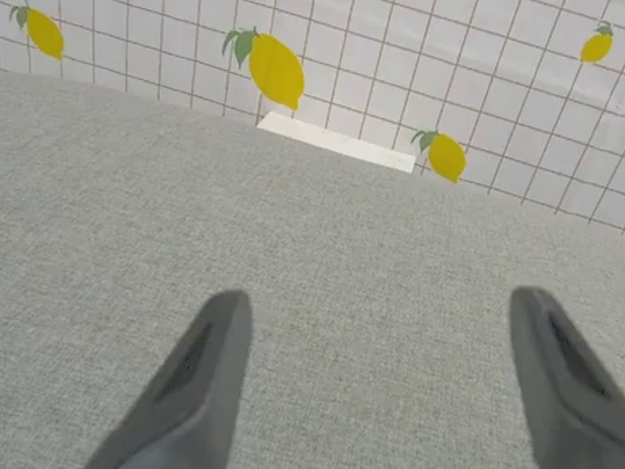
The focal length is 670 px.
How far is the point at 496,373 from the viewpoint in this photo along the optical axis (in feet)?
0.864

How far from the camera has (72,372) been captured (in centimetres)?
23.1

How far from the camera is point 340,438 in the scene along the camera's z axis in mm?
225

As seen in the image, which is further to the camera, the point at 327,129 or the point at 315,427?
the point at 327,129

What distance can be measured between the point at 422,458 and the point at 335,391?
0.040m

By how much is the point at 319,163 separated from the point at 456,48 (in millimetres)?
506

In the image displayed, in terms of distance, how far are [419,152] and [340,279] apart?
2.151ft

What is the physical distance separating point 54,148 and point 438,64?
60.9 centimetres

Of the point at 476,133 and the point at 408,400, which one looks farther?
the point at 476,133

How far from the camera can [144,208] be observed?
322 millimetres

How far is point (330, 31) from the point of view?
2.863 feet

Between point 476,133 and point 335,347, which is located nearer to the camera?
point 335,347

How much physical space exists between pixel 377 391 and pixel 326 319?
0.042 meters

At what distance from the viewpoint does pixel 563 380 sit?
84mm

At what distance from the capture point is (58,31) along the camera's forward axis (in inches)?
38.15

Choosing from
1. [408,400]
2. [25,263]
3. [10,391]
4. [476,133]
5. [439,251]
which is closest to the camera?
[10,391]

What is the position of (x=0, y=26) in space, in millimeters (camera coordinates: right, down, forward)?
(-450, -302, 988)

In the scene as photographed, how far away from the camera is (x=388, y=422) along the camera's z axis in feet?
0.767

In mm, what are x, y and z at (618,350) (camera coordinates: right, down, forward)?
(140, 52, 291)

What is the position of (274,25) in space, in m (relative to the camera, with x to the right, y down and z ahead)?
(-0.049, -0.278, 0.886)

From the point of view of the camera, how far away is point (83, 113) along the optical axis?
1.320 feet

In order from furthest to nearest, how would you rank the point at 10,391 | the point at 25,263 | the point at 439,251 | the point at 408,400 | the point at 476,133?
the point at 476,133 → the point at 439,251 → the point at 25,263 → the point at 408,400 → the point at 10,391
